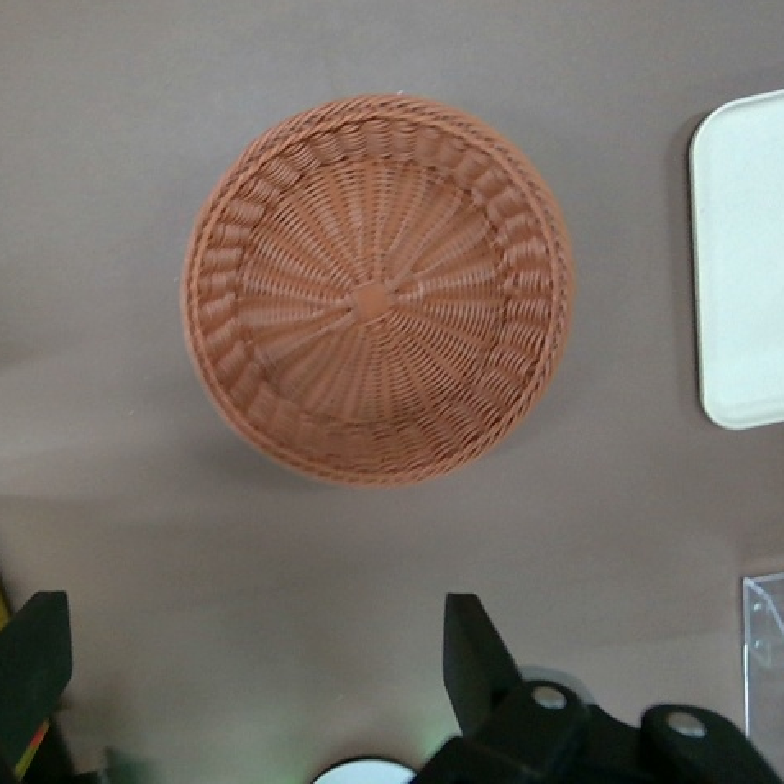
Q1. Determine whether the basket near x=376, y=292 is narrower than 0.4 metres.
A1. yep

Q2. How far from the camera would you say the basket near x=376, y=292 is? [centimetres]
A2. 51.6

